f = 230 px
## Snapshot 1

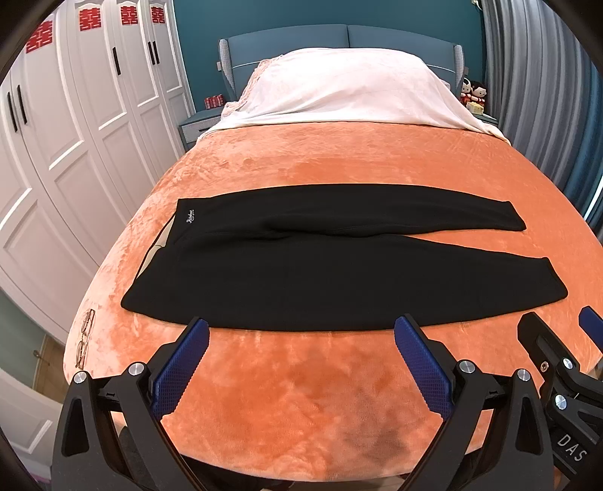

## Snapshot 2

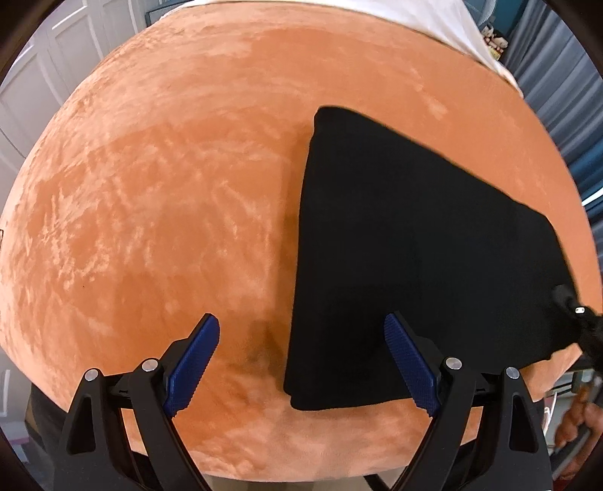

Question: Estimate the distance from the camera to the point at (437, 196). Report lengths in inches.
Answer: 6.6 in.

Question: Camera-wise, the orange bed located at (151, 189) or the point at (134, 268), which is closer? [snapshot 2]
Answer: The point at (134, 268).

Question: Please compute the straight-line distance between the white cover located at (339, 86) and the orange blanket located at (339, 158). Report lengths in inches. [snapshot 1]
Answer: 21.6 in.

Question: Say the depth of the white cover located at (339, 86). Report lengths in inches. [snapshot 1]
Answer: 34.8 in.

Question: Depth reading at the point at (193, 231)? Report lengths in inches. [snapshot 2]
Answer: 6.6 in.

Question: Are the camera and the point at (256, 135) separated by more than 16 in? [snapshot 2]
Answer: Nope.

